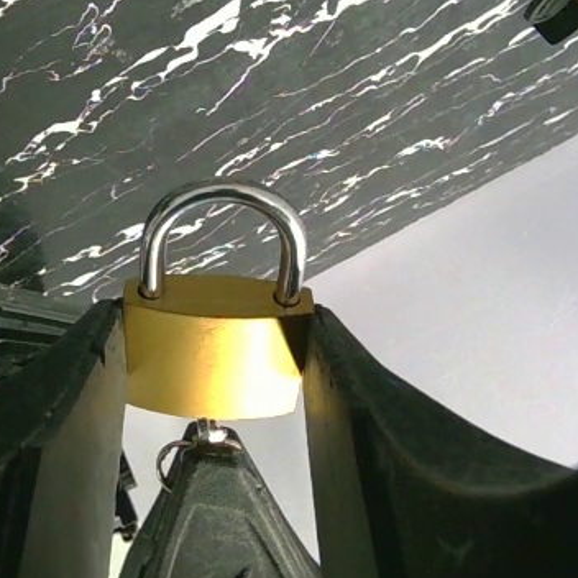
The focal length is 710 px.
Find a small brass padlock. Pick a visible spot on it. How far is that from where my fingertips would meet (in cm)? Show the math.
Where the fingertips would meet: pixel (213, 323), depth ≈ 14.9 cm
Small brass padlock: pixel (215, 348), depth ≈ 13.7 cm
Ahead = object depth - fingertip depth = 13.7 - 14.9 = -1.2 cm
Right of the fingertips ≈ 0.1 cm
Down from the fingertips ≈ 0.4 cm
Total distance = sqrt(ahead^2 + right^2 + down^2) = sqrt((-1.2)^2 + 0.1^2 + 0.4^2) = 1.3 cm
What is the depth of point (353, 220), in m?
0.643
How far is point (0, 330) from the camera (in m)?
0.485
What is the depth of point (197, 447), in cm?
17.0
